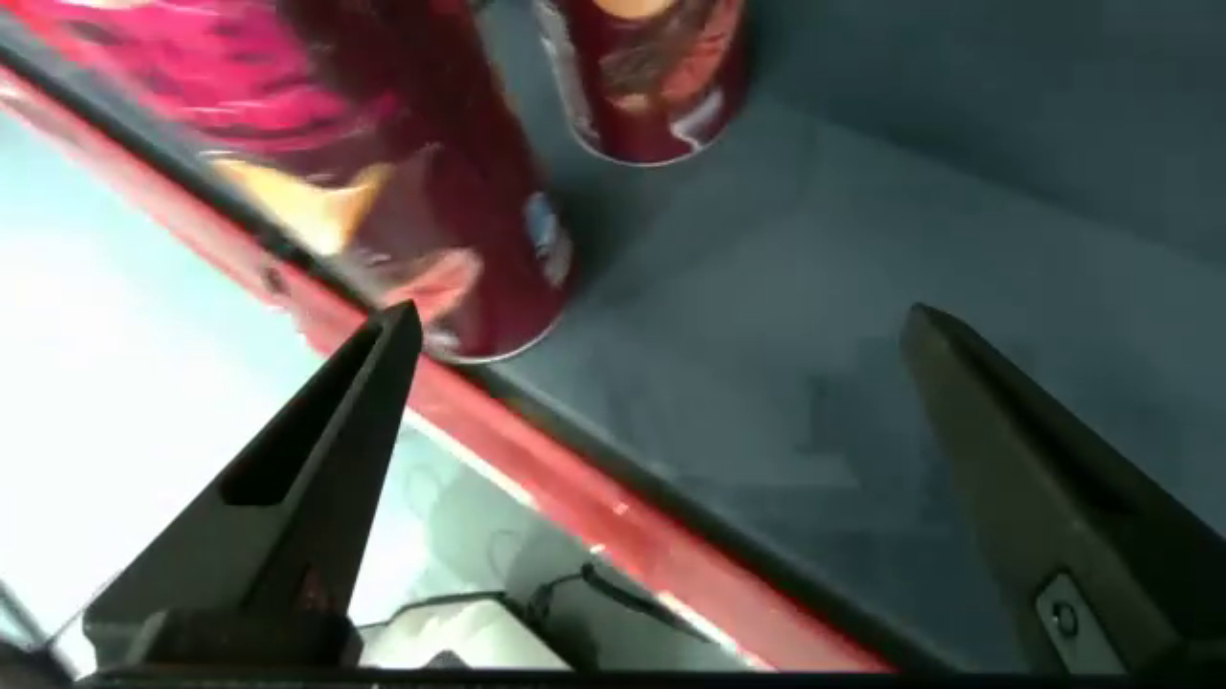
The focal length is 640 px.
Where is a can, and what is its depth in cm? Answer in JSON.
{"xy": [644, 54], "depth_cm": 18.0}
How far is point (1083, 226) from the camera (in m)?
0.20
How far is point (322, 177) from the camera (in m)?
0.12
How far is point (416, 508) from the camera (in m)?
1.17
